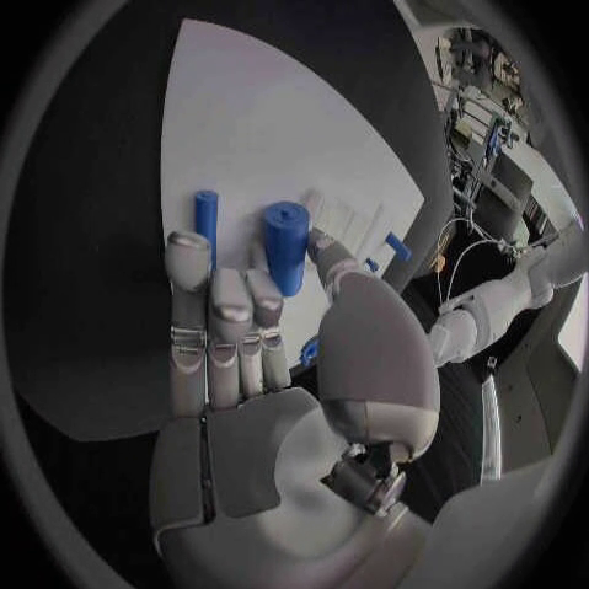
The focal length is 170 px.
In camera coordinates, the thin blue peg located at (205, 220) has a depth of 8.7 cm.
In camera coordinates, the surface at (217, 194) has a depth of 8.7 cm.
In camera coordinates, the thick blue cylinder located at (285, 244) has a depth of 11.2 cm.
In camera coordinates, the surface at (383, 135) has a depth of 12.4 cm.
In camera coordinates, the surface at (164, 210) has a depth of 7.9 cm.
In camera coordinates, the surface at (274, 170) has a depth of 10.4 cm.
